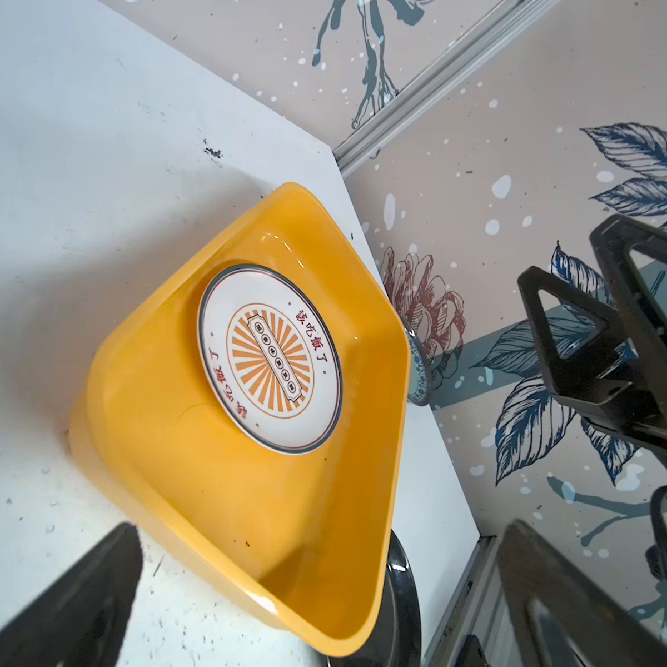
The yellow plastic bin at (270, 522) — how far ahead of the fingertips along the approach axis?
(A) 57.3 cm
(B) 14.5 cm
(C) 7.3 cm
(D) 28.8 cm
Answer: (B)
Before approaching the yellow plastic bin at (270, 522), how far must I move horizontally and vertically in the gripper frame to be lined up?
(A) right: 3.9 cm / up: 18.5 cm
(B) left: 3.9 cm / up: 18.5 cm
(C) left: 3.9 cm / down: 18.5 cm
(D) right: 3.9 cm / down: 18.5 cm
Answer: (C)
